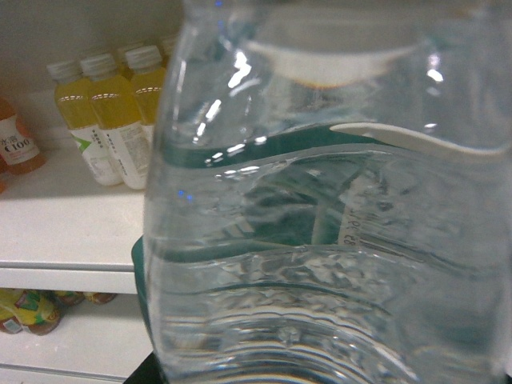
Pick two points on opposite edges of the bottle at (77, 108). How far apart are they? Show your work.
Real size ≈ 17.5 cm
Endpoints: (63, 62), (102, 184)
Size in pixels = sqrt((102 - 63)^2 + (184 - 62)^2) = 128 px
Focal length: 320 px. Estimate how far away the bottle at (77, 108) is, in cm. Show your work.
Distance from the camera = focal length * real size / size in pixels = 320 * 17.5 / 128 = 43.8 cm
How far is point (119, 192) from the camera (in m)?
0.48
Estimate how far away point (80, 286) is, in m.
0.37
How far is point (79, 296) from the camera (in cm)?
70.7
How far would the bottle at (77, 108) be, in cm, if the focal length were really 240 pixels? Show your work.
Distance from the camera = focal length * real size / size in pixels = 240 * 17.5 / 128 = 32.8 cm
